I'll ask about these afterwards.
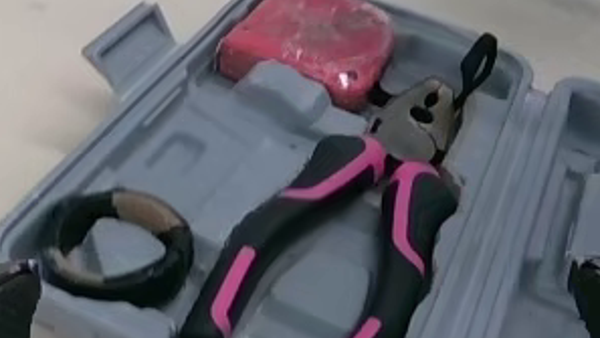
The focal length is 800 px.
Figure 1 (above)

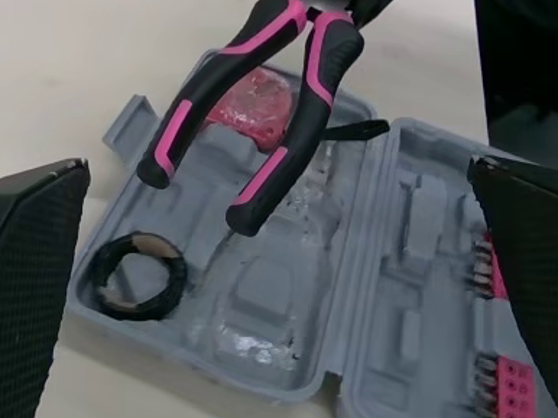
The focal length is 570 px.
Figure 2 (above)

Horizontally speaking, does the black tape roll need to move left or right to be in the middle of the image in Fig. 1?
right

